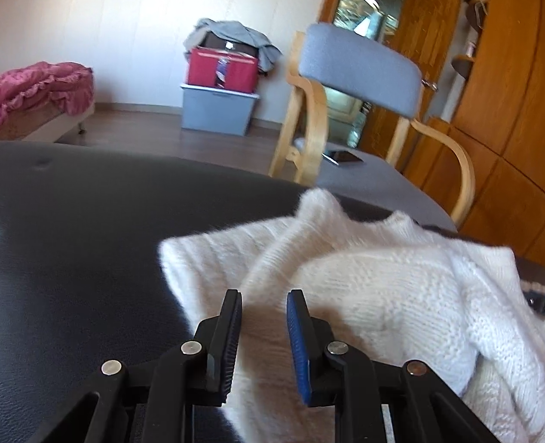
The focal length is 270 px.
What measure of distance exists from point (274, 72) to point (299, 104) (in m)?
1.565

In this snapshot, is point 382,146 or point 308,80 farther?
point 382,146

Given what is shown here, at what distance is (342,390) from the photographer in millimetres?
60

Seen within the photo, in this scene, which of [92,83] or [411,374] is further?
[92,83]

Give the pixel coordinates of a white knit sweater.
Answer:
(377, 292)

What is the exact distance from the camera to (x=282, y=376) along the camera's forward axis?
0.108 meters

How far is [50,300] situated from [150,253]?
83mm

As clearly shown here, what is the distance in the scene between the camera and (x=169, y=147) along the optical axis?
1.563m

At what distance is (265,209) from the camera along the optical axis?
0.848 feet

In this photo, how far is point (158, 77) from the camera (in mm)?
1901

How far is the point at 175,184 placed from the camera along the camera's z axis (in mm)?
256

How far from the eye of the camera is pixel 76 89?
108.2cm

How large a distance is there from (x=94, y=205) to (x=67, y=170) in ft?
0.297

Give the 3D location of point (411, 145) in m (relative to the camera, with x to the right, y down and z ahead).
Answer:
(1.004, -0.549, 1.665)

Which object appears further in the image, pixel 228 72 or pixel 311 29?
pixel 228 72

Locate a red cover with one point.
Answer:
[3, 98]

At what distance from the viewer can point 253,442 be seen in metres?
0.089

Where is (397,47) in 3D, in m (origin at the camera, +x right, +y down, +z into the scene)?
(1.237, -1.703, 1.947)

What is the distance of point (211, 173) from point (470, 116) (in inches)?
55.06
